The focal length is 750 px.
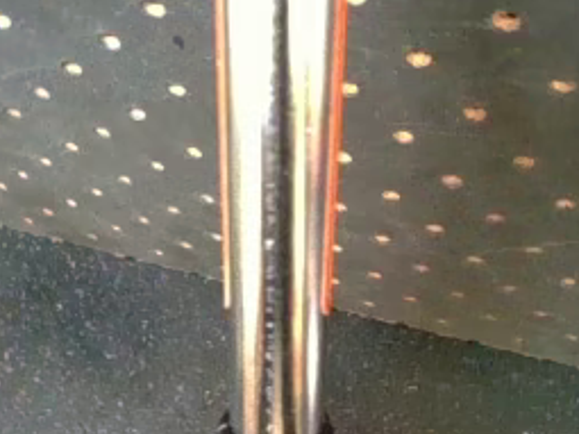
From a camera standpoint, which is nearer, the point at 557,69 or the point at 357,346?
the point at 557,69

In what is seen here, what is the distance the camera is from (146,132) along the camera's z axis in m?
0.197

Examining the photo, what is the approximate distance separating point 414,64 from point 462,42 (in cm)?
1.1

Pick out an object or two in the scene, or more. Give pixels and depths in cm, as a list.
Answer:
- shiny shaft [275, 180]: 6.6 cm

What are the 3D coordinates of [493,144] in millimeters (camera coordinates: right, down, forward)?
(42, -15, 159)

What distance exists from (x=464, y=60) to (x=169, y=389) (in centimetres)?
17.1

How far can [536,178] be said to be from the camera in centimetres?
16.5

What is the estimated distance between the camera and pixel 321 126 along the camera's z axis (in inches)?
2.59

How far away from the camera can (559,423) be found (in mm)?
249

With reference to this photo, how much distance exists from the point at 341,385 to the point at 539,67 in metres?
0.152

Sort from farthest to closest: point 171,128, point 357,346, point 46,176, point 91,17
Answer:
point 357,346
point 46,176
point 171,128
point 91,17

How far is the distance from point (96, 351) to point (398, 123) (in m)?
0.160

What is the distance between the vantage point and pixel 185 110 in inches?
7.16

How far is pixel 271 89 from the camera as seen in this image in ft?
0.207

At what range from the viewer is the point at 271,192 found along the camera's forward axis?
6.7 centimetres

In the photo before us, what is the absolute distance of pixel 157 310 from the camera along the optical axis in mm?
275

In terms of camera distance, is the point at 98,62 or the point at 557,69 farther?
the point at 98,62

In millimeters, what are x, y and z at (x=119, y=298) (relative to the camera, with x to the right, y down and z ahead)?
(-64, 31, 278)
